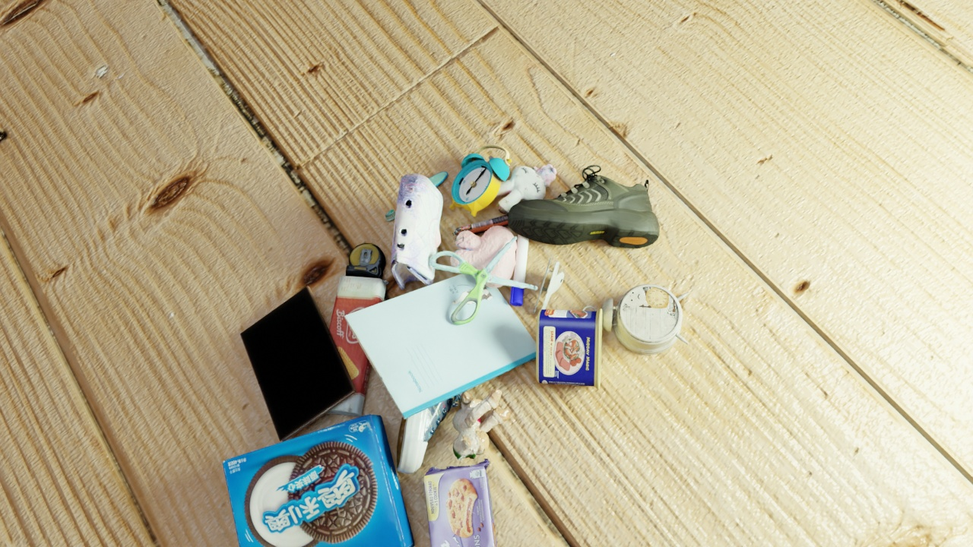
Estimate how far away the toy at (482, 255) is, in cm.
112.1
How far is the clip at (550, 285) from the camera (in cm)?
109.7
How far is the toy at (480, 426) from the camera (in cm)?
100.8
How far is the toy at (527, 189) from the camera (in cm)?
116.9
